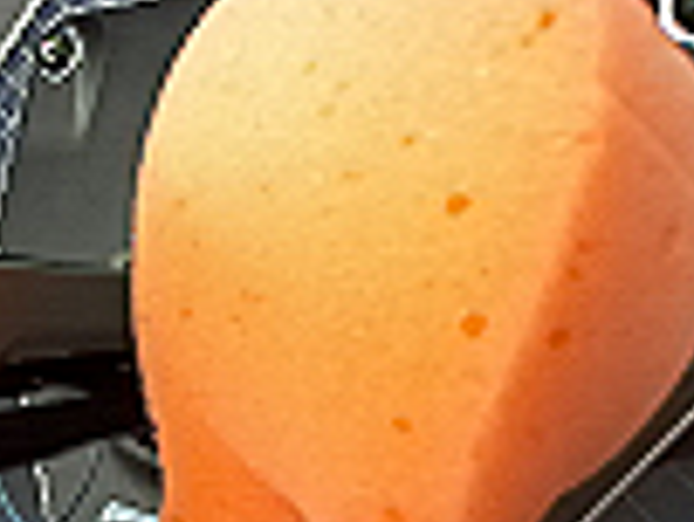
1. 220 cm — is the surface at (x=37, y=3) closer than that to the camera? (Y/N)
Y
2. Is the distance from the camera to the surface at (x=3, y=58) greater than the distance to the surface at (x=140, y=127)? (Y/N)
Y
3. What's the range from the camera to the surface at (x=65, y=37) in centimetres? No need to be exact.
61 cm
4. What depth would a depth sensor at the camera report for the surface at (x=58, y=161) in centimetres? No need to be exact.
59 cm
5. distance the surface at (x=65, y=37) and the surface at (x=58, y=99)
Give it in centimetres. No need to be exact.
7 cm
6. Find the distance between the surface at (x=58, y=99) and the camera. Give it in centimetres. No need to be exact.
60 cm
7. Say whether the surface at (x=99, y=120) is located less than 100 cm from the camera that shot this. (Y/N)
Y
